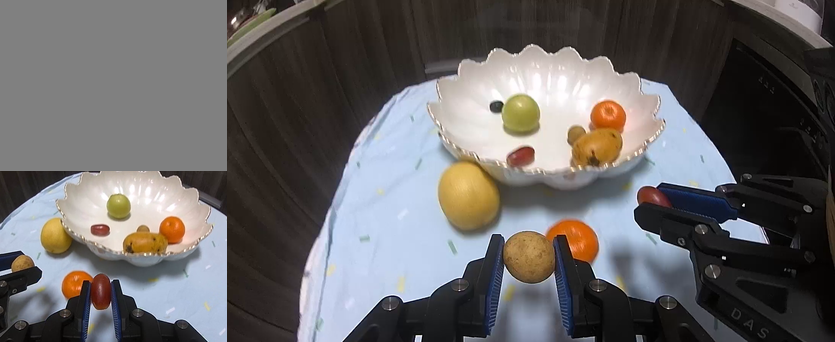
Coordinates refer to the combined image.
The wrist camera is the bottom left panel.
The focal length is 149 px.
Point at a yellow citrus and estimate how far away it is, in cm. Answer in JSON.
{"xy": [55, 236], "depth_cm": 22.0}
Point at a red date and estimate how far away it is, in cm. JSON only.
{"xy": [100, 292], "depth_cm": 11.2}
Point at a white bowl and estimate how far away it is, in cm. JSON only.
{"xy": [182, 253], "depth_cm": 16.3}
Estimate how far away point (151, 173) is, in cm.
32.5
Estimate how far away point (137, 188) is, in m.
0.339
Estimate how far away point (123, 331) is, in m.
0.068
